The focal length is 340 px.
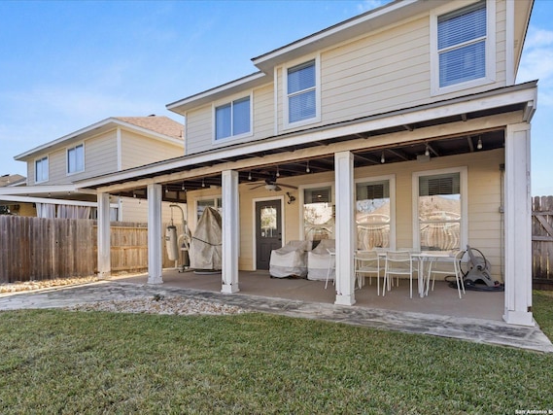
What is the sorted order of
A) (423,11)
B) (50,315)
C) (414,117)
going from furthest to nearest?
(423,11)
(50,315)
(414,117)

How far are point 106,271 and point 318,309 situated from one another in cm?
684

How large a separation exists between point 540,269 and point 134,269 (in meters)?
10.8

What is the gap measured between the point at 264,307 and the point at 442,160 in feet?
15.5

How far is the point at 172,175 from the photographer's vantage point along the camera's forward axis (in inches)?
303

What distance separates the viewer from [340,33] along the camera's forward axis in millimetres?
6889

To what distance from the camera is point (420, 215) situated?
7116 mm

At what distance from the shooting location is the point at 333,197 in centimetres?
831

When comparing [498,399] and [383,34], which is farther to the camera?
[383,34]

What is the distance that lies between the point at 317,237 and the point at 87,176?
10481 millimetres

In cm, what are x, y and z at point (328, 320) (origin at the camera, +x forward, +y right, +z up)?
(445, 70, -151)

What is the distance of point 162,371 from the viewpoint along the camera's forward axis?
298 centimetres

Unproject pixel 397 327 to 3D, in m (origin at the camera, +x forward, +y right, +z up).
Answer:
(4.05, 1.48, -1.46)

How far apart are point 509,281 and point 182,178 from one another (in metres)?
6.26

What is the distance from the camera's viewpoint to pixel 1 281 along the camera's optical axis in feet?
27.8

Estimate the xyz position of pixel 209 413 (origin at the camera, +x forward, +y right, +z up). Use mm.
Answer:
(2307, -456, -1408)

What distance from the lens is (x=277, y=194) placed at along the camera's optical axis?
9310 mm

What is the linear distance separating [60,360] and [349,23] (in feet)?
23.3

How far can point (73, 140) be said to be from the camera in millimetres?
14397

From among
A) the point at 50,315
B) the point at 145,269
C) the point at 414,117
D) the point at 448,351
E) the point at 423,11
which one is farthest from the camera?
the point at 145,269

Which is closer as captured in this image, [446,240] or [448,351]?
[448,351]

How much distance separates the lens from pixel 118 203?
509 inches

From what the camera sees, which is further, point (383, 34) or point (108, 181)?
point (108, 181)
